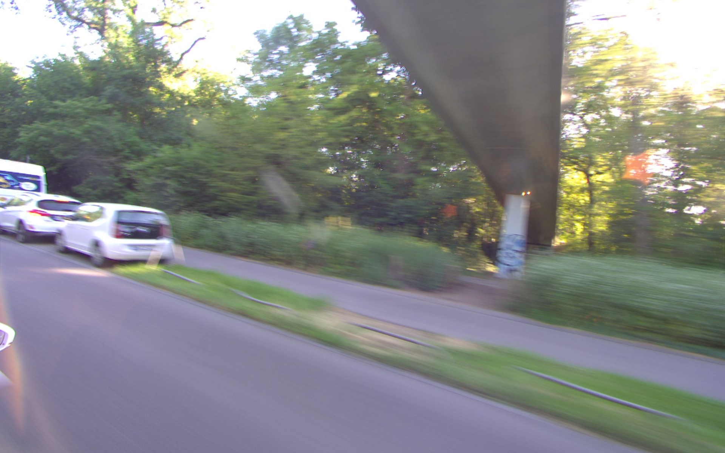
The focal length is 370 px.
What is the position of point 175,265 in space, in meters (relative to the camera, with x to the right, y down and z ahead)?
(-4.92, 0.71, 9.68)

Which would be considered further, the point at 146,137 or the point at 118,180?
the point at 146,137

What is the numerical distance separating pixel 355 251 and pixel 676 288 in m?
7.44

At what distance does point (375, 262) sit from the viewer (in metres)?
10.7

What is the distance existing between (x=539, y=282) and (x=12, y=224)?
15.4 metres

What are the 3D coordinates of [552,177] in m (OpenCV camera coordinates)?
(9.44, -2.83, 18.67)

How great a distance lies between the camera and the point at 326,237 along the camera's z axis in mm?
11622

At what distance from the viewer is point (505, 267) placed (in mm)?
19797

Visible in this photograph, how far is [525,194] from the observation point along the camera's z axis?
19311mm

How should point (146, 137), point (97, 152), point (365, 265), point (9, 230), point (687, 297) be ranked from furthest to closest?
point (146, 137) → point (97, 152) → point (9, 230) → point (365, 265) → point (687, 297)

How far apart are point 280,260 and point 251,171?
406 centimetres

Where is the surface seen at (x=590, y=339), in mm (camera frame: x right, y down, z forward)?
(4273, 1868, 7042)

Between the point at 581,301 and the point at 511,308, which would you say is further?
the point at 511,308

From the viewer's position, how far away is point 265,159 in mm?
14889

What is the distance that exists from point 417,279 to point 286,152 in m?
6.66

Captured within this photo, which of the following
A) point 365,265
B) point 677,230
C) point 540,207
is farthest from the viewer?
point 540,207

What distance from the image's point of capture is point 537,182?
62.6 feet

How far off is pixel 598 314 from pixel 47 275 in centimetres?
1102

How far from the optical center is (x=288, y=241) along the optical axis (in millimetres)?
11695

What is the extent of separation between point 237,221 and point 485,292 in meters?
9.37

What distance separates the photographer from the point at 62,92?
19908 millimetres

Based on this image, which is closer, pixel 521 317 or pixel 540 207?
pixel 521 317

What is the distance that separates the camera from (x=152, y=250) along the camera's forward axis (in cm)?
925
